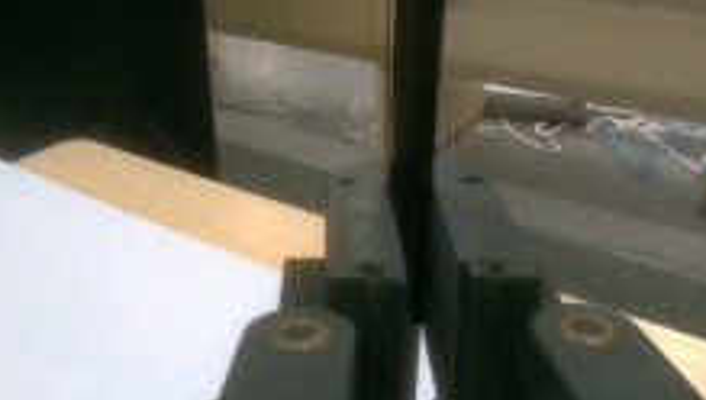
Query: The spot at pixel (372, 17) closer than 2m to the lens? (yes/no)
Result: Yes.
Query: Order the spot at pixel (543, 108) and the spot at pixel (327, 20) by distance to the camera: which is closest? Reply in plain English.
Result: Of the spot at pixel (327, 20) and the spot at pixel (543, 108), the one nearer the lens is the spot at pixel (327, 20).
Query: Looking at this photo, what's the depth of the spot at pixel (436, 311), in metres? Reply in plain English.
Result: The spot at pixel (436, 311) is at a depth of 0.09m.
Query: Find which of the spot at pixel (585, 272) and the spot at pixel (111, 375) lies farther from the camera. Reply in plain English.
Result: Of the pair the spot at pixel (585, 272) and the spot at pixel (111, 375), the one farther out is the spot at pixel (585, 272).
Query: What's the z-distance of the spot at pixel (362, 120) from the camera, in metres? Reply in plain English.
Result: The camera is separated from the spot at pixel (362, 120) by 2.17m.
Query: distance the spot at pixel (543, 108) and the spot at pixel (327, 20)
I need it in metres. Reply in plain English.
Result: Measured point to point, the spot at pixel (543, 108) and the spot at pixel (327, 20) are 0.78m apart.
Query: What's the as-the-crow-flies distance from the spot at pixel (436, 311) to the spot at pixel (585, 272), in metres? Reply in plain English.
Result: The distance separating the spot at pixel (436, 311) and the spot at pixel (585, 272) is roughly 1.51m.
